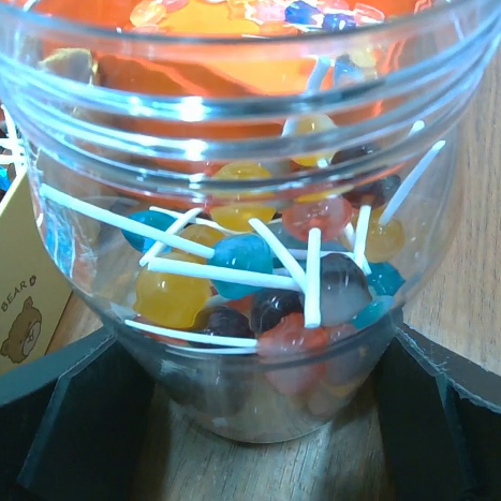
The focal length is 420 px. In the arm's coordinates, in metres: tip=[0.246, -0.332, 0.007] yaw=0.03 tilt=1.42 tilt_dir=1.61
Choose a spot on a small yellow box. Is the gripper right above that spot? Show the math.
Small yellow box: at (1, 310)
Going straight down, the gripper lands at: (267, 323)
Error right in the picture ~ -0.075 m
Error up in the picture ~ -0.011 m, ignoring height (the point only appears above the landing spot because of the viewpoint)
Picture right, in the arm's axes = (cos(yaw), sin(yaw)) = (cos(0.03), sin(0.03)) = (1.000, 0.030)
Picture up, in the arm's axes = (-sin(yaw), cos(yaw)) = (-0.030, 1.000)
Move = error right * picture right + error up * picture up = -0.075 * (1.000, 0.030) + (-0.011) * (-0.030, 1.000) = (-0.075, -0.013) m
Target = tip + move = (0.246, -0.332) + (-0.075, -0.013) = (0.171, -0.345) m
Distance to move = sqrt((-0.075)**2 + (-0.013)**2) = 0.076 m
Lined up (within 0.02 m)? 0.076 >= 0.02, so no
